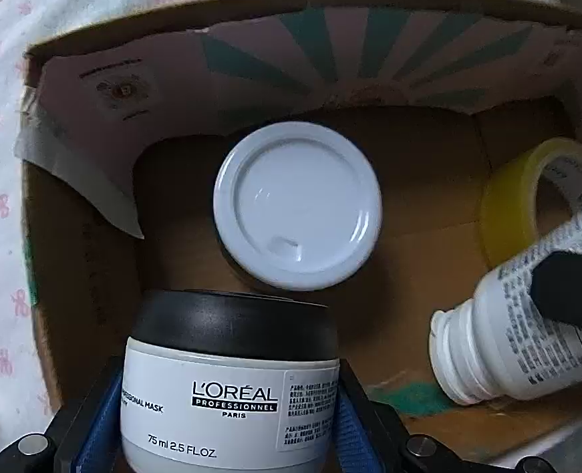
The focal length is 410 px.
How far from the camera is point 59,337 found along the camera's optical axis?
0.112 metres

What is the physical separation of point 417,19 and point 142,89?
0.119m

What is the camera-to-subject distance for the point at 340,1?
136 mm

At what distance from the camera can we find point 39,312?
0.106m

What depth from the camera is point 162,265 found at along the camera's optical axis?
202 millimetres

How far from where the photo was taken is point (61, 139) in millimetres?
132

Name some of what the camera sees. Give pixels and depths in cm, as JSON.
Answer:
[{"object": "black-lidded jar", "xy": [230, 400], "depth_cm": 7.5}, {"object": "box", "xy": [296, 21], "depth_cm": 14.1}]

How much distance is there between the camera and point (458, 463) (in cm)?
6.9

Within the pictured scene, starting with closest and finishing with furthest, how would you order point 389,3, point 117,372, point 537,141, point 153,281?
1. point 117,372
2. point 389,3
3. point 153,281
4. point 537,141

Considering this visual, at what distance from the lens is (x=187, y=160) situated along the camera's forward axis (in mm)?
212

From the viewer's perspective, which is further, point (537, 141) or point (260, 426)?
point (537, 141)

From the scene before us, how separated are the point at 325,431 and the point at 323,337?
0.075ft

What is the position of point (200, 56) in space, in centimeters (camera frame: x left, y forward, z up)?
(3.3, 14.8, 7.1)

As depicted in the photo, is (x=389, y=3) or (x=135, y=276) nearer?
(x=389, y=3)

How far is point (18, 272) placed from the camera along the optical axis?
0.200 meters

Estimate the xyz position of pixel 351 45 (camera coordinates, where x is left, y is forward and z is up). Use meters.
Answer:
(-0.028, 0.163, 0.081)

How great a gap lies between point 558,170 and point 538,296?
0.170 meters

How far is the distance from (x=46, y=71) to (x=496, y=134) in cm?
24.6
